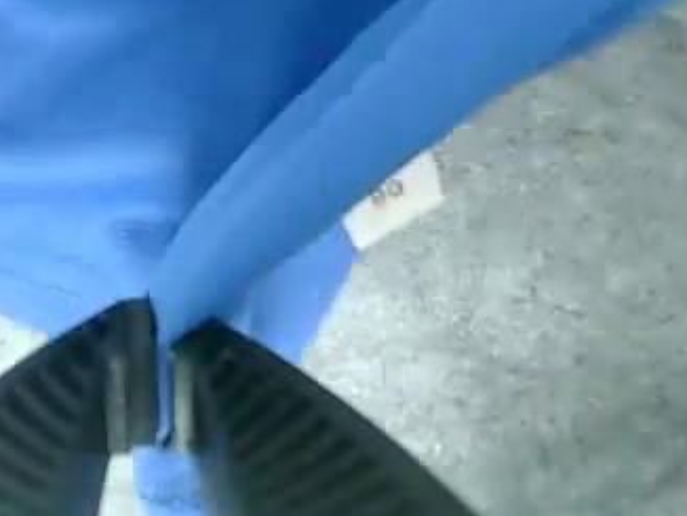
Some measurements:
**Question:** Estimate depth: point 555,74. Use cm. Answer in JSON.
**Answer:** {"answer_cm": 17.7}

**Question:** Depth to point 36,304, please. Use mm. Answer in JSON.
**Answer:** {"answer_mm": 169}

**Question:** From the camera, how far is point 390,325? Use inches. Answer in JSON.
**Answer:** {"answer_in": 7.6}

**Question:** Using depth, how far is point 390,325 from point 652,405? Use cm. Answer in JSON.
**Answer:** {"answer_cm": 5.5}

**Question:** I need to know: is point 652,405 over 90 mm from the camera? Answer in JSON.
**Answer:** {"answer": true}

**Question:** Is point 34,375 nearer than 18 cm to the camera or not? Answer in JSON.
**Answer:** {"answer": true}

